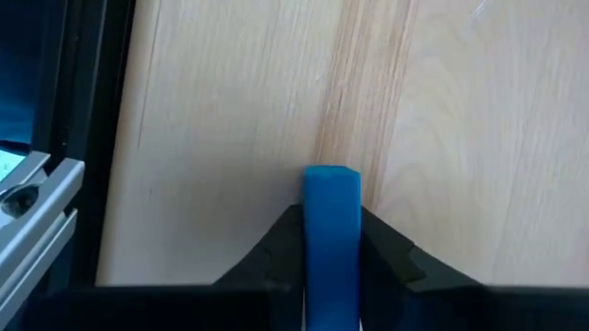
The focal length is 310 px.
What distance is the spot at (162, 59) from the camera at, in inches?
4.2 inches
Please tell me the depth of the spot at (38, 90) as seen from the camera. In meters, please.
0.100 meters
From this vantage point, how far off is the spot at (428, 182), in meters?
0.106 meters
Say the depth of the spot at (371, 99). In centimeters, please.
10.4 centimeters
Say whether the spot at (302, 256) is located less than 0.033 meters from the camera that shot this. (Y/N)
N
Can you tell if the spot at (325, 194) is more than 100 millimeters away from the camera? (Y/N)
N
